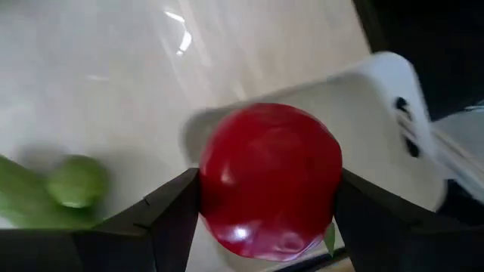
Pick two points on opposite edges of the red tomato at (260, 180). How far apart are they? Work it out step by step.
True size ≈ 5.2 cm
Edge pixels: (200, 173), (335, 189)
Size in pixels = √((335 − 200)² + (189 − 173)²) = 136 px
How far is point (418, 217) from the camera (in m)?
0.063
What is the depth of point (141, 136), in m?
0.256
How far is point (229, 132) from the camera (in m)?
0.095
